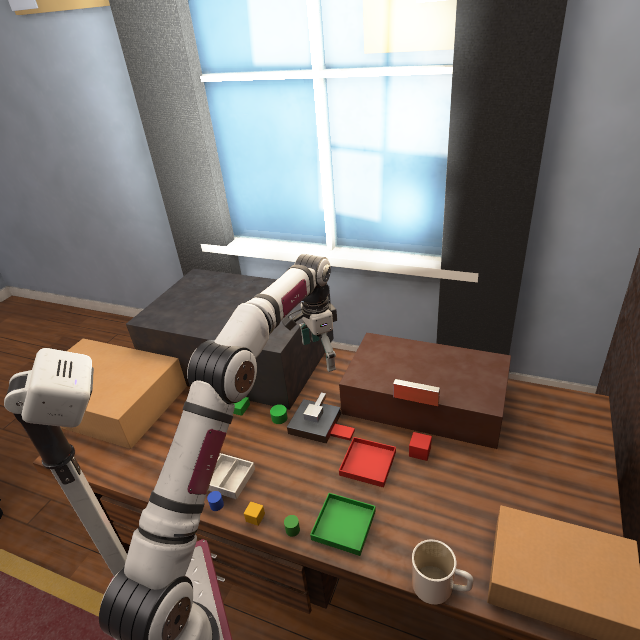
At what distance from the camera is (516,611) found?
96.7cm

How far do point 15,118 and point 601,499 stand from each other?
344.6cm

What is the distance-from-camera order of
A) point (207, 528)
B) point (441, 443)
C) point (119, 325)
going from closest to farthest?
point (207, 528), point (441, 443), point (119, 325)

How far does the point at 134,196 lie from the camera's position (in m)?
2.914

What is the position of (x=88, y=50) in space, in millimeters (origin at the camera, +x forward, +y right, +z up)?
(2493, -1172, 1364)

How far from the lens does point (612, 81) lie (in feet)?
5.784

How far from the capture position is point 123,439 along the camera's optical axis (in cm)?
139.9

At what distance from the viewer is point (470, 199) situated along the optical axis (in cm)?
204.2

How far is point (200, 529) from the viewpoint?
4.039 ft

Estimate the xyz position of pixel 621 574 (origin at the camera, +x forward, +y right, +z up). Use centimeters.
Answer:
(93.7, 57.3, -48.4)

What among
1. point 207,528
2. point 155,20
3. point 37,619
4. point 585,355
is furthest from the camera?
point 585,355

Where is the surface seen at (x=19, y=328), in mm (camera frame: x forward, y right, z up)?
(3531, -2153, -61)

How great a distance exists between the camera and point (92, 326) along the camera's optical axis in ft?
11.386

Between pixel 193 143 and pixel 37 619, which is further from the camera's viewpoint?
pixel 193 143

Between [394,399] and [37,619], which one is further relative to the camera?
[37,619]

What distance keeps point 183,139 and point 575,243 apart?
1.871 m

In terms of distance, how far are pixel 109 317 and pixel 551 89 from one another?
120.59 inches

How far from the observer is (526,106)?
178.3 centimetres

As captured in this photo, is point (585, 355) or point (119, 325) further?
point (119, 325)

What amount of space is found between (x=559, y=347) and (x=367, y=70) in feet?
5.134

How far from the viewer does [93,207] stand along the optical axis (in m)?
3.093

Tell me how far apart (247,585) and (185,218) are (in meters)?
1.937

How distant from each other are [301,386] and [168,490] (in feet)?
2.584
